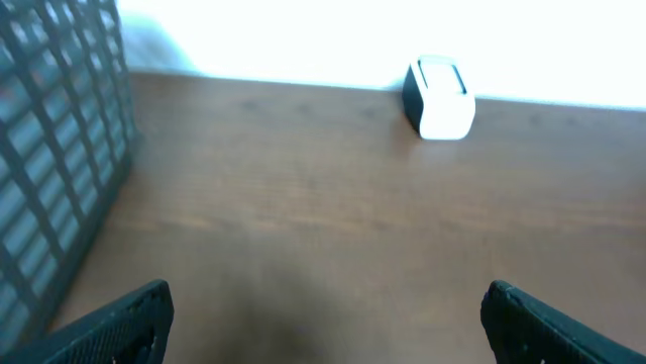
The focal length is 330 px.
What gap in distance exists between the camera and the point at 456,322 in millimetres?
298

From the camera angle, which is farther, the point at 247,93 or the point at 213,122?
the point at 247,93

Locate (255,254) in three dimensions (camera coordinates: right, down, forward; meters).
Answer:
(-0.069, 0.070, 0.324)

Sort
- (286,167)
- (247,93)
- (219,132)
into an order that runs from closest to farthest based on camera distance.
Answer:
(286,167) → (219,132) → (247,93)

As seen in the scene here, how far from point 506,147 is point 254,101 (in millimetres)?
422

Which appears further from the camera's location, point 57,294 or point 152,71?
point 152,71

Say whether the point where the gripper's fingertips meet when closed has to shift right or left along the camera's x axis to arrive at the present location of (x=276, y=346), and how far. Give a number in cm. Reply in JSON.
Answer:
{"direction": "left", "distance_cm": 3.9}

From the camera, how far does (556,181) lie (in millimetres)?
487

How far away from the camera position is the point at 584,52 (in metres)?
0.635

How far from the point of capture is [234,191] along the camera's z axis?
0.383 meters

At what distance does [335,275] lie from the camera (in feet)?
1.043

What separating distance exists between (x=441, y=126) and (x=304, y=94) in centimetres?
24.0

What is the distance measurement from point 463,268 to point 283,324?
195 millimetres

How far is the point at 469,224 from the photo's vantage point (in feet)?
1.291

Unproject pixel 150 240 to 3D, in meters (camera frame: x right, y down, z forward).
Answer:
(-0.171, 0.056, 0.318)

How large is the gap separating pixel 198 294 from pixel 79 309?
0.297 feet

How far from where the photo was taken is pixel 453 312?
0.304 metres

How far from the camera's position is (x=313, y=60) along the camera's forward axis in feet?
1.939

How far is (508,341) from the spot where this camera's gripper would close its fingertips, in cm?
5.0

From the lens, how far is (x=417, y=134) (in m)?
0.529

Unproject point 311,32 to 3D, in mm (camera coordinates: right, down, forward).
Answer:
(-25, -256, 559)

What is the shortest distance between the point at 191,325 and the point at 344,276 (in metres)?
0.141

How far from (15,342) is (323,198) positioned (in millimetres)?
281

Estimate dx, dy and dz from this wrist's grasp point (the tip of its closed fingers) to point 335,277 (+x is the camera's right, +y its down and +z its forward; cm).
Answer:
(1.0, 5.7, 22.1)

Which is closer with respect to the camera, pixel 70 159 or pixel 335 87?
pixel 70 159

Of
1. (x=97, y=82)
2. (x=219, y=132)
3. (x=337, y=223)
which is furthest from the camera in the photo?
(x=219, y=132)

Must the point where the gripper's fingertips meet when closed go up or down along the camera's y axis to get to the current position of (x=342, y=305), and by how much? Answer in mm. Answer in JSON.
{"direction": "down", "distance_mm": 77}
